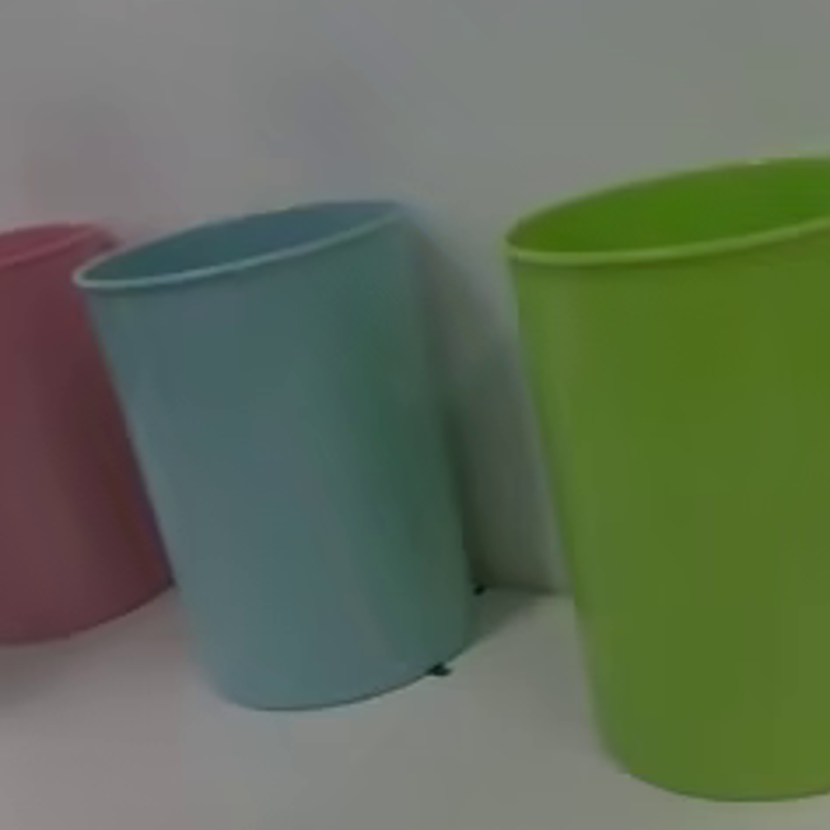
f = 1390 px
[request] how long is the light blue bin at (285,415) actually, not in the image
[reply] 25 cm
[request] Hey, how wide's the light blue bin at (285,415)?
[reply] 14 cm
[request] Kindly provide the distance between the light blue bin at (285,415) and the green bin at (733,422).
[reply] 22 cm
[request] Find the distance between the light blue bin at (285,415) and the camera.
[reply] 60 cm
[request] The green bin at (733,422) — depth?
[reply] 45 cm
